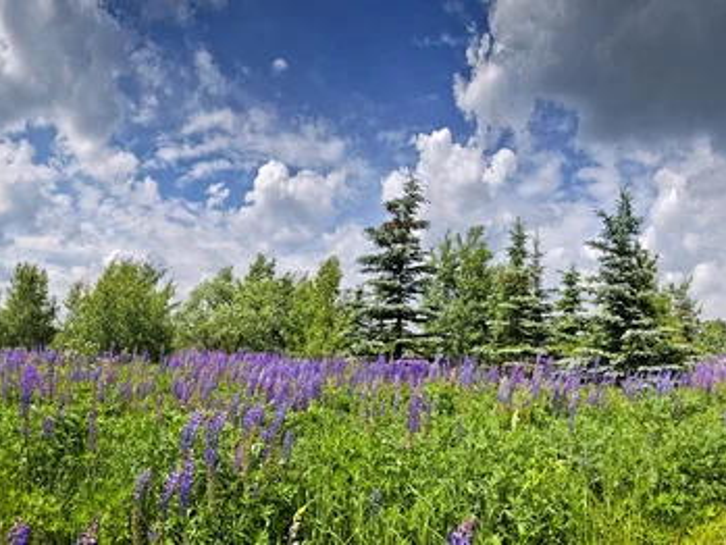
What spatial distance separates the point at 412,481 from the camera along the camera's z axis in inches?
209

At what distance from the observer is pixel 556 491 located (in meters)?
5.39

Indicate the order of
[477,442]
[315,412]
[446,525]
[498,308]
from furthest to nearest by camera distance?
[498,308], [315,412], [477,442], [446,525]

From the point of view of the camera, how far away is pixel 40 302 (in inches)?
999

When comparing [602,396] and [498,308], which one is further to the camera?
[498,308]

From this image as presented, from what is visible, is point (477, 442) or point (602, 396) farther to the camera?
point (602, 396)

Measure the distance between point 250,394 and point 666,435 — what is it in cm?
556

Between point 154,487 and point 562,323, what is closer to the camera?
point 154,487

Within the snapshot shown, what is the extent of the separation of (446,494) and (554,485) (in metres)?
1.08

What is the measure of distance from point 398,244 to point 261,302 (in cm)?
1355

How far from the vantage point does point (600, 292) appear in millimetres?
17104

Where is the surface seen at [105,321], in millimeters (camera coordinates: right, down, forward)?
(-7496, 1427, 18483)

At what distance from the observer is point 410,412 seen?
24.8 feet

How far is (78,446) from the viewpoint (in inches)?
247

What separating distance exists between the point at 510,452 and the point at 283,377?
5.34m

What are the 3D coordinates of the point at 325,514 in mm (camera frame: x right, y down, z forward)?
(-273, 1733, 4648)

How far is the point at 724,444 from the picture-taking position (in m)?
7.81

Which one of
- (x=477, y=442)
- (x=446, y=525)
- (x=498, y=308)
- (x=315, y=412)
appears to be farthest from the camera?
(x=498, y=308)

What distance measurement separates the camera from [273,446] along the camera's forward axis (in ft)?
17.4

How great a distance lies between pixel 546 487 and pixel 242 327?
2526cm

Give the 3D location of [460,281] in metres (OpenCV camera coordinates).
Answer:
(3.12, 0.31, 21.26)

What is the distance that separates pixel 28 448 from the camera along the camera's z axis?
19.6ft

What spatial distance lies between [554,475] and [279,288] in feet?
109
